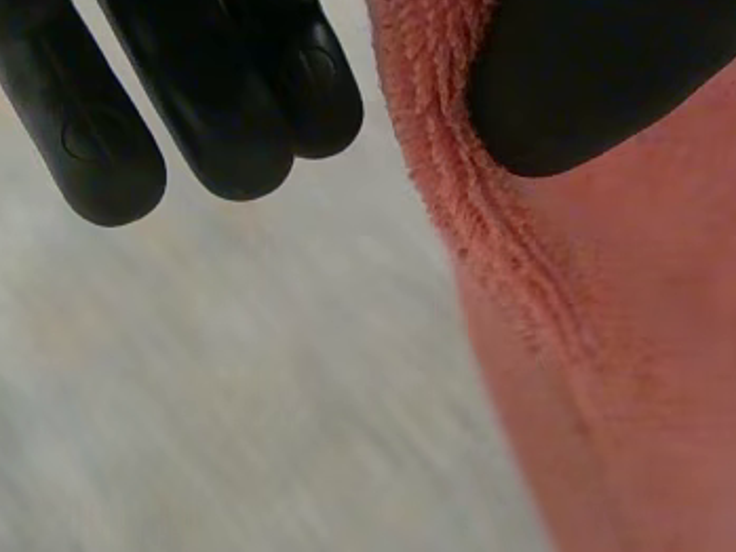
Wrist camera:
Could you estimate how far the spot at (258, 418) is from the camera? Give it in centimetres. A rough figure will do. approx. 52 centimetres
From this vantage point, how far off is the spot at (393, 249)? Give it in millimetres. approx. 532 millimetres
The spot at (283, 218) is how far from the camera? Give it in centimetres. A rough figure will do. approx. 54 centimetres
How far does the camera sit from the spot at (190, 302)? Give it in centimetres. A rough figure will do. approx. 53 centimetres
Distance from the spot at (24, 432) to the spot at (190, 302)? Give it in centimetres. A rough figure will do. approx. 13 centimetres
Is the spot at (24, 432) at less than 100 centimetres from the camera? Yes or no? yes
